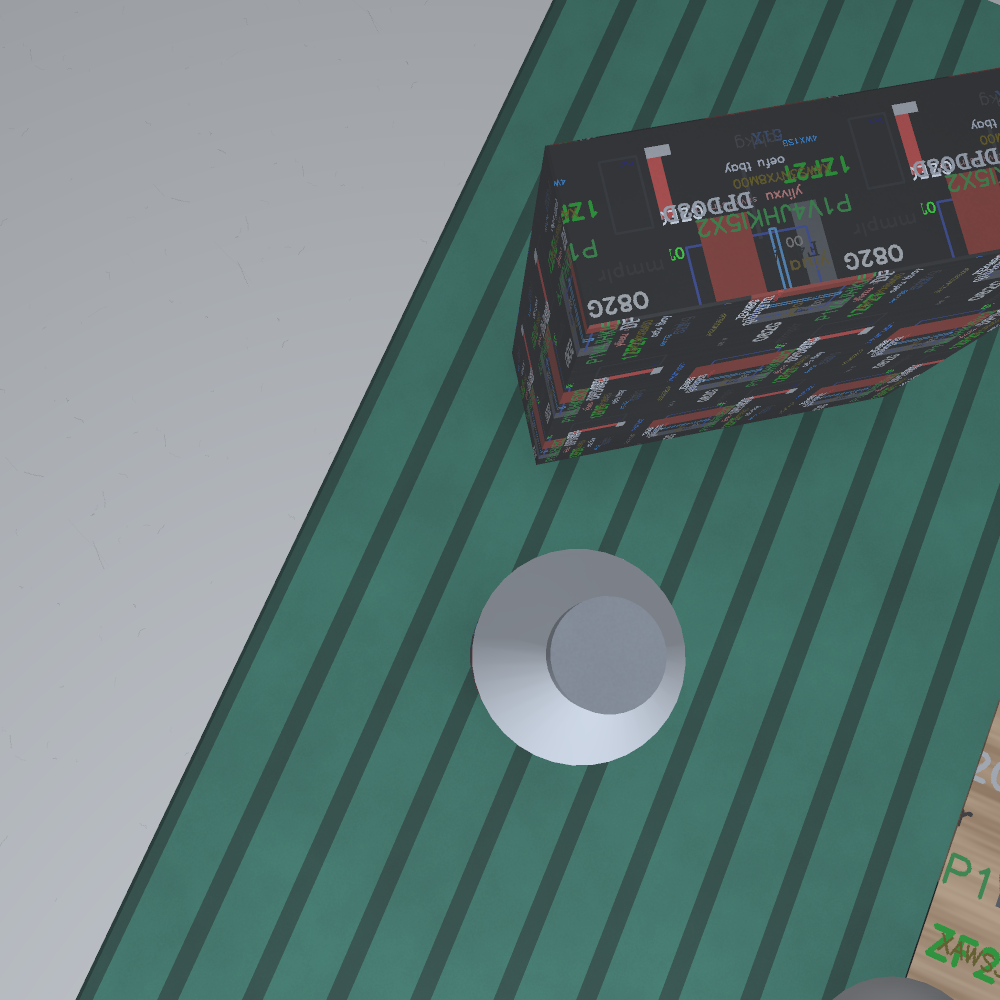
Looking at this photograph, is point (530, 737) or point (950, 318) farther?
point (950, 318)

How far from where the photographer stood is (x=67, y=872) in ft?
3.271

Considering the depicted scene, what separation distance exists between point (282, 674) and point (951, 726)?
0.314 m

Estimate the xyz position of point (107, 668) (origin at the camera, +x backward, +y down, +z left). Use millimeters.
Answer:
(-1033, 184, 430)

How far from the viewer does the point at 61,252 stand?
1109 mm

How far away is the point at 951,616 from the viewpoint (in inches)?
17.80

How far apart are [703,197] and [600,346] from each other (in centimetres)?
5.2

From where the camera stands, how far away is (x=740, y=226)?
27.3cm

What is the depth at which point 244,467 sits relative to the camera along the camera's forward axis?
107.5 cm

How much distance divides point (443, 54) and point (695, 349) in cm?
100.4

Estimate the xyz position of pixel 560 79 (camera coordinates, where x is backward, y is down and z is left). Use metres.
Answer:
(-0.491, -0.219, -0.031)

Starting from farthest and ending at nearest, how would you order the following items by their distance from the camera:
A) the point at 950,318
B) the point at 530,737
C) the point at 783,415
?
the point at 783,415 > the point at 950,318 > the point at 530,737

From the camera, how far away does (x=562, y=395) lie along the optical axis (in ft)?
1.098

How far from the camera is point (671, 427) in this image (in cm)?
43.3

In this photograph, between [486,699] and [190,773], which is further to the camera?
[190,773]

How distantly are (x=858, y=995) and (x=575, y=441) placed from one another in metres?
0.272

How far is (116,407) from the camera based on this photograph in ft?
3.546
